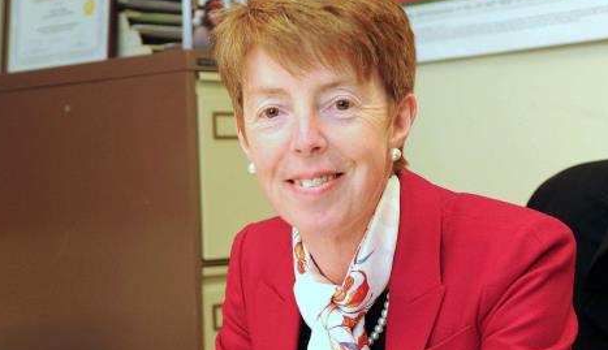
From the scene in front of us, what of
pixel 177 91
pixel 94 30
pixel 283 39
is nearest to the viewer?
pixel 283 39

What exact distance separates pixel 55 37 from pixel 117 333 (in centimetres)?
86

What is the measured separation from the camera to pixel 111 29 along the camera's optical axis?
250 centimetres

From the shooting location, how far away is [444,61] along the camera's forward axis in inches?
86.7

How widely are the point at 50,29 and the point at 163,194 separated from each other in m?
0.78

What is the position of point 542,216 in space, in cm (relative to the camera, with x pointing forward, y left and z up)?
(122, -29, -5)

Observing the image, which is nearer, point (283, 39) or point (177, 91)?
point (283, 39)

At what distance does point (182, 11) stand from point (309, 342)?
1.23 metres

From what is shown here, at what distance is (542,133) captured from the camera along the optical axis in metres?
2.02

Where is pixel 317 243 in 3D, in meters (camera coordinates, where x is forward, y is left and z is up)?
(1.32, -0.02, -0.09)

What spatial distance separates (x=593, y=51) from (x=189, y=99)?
2.64 feet

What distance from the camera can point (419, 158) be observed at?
2.29 meters

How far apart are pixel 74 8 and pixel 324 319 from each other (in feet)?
5.24

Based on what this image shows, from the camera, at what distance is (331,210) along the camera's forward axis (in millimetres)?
1231

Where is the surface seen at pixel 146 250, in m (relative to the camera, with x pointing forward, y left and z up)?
(2.16, 0.34, -0.16)

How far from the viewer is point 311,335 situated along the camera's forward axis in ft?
4.35

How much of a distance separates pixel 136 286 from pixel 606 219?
3.81ft

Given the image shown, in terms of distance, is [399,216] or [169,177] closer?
[399,216]

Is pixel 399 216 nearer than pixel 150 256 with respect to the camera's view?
Yes

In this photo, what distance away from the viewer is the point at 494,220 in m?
1.24

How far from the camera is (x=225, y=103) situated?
2122mm

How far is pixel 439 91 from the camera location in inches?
87.6

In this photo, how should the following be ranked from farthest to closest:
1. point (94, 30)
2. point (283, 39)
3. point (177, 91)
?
point (94, 30), point (177, 91), point (283, 39)
